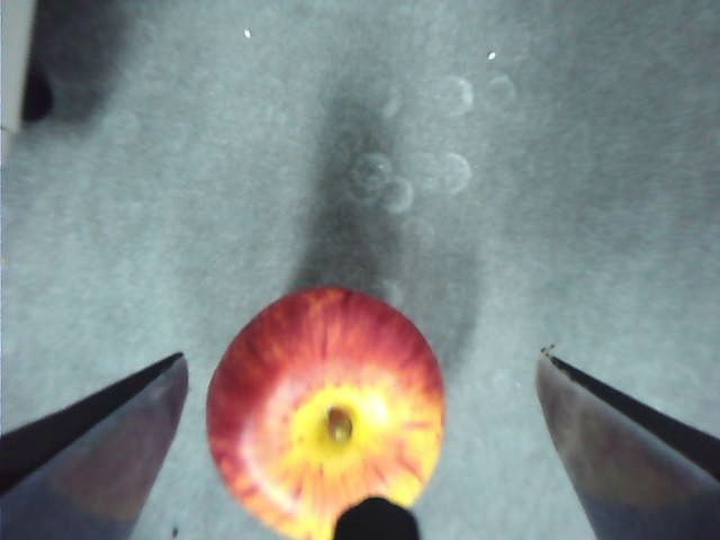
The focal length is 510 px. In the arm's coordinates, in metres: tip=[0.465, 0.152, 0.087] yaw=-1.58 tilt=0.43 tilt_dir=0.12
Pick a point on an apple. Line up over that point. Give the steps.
Apple: at (326, 408)
Where the gripper would land: (369, 363)
Offset right in the picture: about -0.012 m
Offset up in the picture: about -0.013 m
Picture right, in the arm's axes = (cos(yaw), sin(yaw)) = (cos(-1.58), sin(-1.58)) = (-0.009, -1.000)
Picture up, in the arm's axes = (-sin(yaw), cos(yaw)) = (1.000, -0.009)
Move = offset right * picture right + offset up * picture up = -0.012 * (-0.009, -1.000) + (-0.013) * (1.000, -0.009) = (-0.013, 0.012) m
Goal = tip + move = (0.465, 0.152) + (-0.013, 0.012) = (0.452, 0.164) m
Length of the move = sqrt((-0.013)^2 + 0.012^2) = 0.018 m
Already lined up (within 0.02 m)? 0.018 < 0.02, so yes
